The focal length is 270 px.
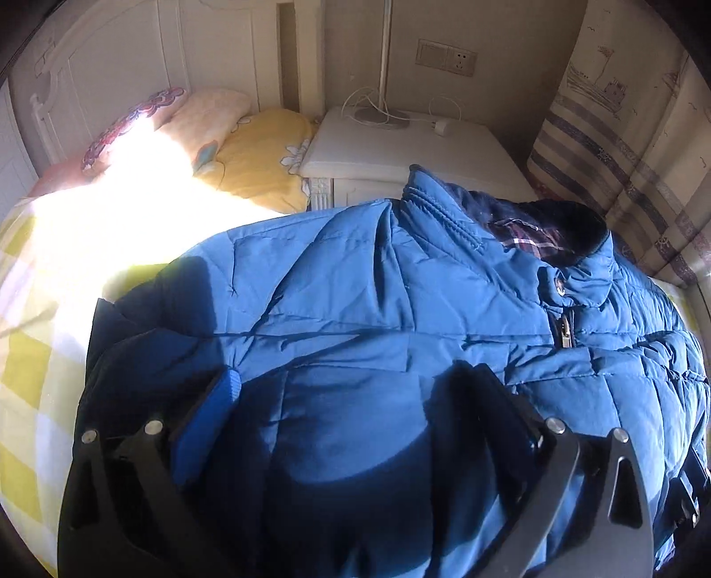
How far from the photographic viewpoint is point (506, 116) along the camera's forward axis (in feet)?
2.13

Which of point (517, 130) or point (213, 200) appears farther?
point (517, 130)

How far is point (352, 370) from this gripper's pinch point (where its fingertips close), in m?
0.02

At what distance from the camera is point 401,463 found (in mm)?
86

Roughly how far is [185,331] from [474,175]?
58.3cm

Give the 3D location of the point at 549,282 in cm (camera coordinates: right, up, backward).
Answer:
(12.3, 0.6, -14.0)

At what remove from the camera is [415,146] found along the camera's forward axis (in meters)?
0.56

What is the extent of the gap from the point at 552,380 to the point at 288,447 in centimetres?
13.1

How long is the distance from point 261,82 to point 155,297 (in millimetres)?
796

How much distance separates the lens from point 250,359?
0.383 ft

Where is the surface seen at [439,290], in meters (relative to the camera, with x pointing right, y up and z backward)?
(0.044, 0.001, -0.137)

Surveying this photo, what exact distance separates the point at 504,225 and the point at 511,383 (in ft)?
0.40

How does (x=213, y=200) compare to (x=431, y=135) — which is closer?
(x=213, y=200)

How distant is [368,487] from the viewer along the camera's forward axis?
7.8 cm

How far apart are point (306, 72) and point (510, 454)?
855 mm

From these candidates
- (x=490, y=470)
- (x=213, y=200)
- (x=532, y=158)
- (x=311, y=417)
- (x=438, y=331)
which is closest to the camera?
(x=490, y=470)

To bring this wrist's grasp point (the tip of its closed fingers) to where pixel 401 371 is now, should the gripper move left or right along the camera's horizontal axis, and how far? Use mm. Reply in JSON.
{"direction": "right", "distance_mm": 21}

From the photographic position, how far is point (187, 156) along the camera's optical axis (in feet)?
1.52

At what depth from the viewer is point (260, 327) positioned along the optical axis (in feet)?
0.41

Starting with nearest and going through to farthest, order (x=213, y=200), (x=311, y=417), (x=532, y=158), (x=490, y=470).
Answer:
1. (x=490, y=470)
2. (x=311, y=417)
3. (x=213, y=200)
4. (x=532, y=158)

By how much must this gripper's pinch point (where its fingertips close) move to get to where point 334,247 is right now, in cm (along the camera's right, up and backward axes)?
(-1.1, 6.0, -2.3)

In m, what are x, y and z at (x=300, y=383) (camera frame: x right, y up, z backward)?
(-0.022, -0.038, -0.109)

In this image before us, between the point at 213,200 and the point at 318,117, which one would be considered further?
the point at 318,117

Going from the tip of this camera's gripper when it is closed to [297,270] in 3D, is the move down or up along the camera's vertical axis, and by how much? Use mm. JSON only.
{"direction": "up", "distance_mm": 47}

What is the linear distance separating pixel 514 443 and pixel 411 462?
3.9 cm

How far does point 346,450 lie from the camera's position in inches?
3.47

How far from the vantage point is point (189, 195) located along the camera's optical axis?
477 mm
